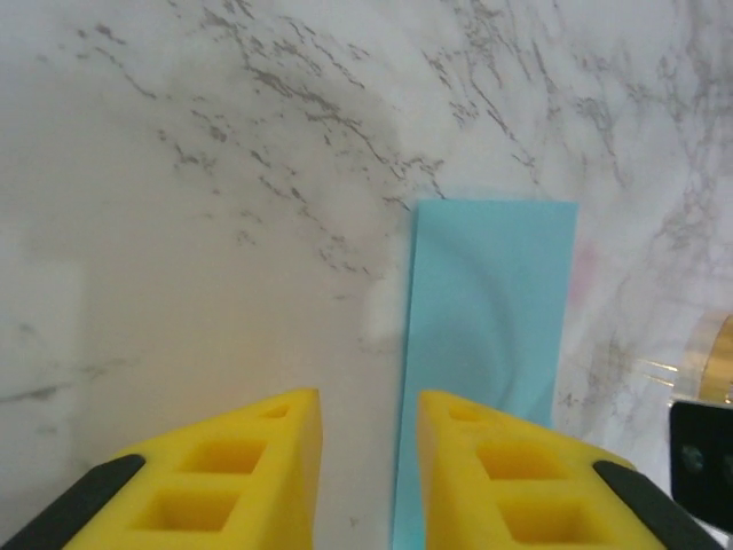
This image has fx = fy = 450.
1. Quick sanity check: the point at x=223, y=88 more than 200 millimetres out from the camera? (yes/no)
No.
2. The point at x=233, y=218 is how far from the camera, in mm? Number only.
85
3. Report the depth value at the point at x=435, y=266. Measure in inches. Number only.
5.0
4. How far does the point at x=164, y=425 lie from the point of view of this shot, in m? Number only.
0.083
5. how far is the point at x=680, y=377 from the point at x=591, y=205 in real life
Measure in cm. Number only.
25.0
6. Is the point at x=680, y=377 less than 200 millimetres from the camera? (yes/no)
No.
